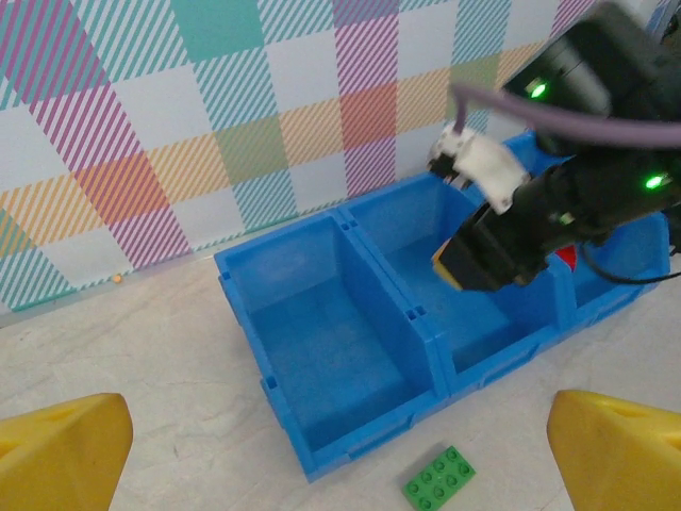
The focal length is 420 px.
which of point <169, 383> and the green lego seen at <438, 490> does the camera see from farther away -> Point <169, 383>
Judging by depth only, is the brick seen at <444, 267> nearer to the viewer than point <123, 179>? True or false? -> True
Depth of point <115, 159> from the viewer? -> 50.1 centimetres
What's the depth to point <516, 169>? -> 33.0 centimetres
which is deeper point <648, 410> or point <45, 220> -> Point <45, 220>
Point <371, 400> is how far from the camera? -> 45.2 centimetres
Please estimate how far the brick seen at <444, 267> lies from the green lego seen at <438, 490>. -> 20.4 centimetres
